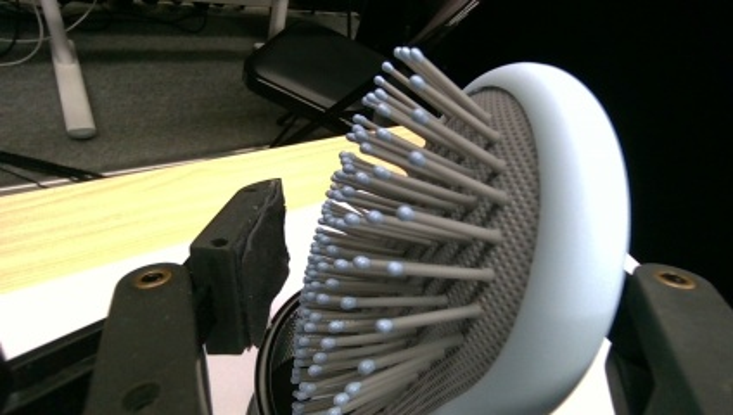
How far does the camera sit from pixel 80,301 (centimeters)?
Maybe 22.8 cm.
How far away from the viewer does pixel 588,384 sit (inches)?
It's 11.9 in away.
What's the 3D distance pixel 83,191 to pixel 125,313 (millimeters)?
Approximately 303 mm.
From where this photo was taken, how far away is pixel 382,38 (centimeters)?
That's 121.7 cm.
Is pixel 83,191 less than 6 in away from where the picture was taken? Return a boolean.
false
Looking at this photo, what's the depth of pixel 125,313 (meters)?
That's 0.065 m.
